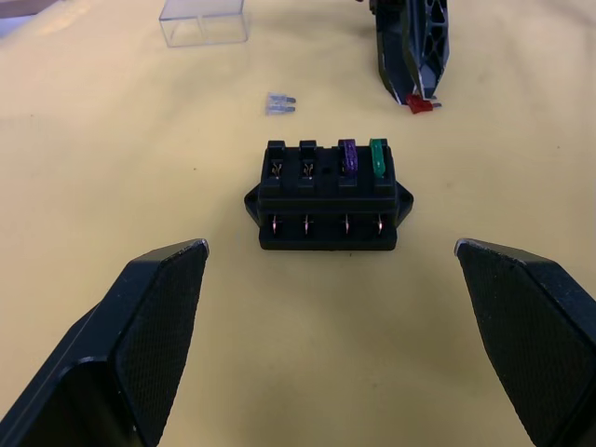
Whats the length of the fuse box
Reply in plain English. The true length of the fuse box, not its pixel size, is 7.7 cm.
Confirm or deny: the fuse box is wider than 11 cm. (Y/N) N
Please tell me the depth of the fuse box as seen from the camera. Reply in plain English. The depth of the fuse box is 14.9 cm.
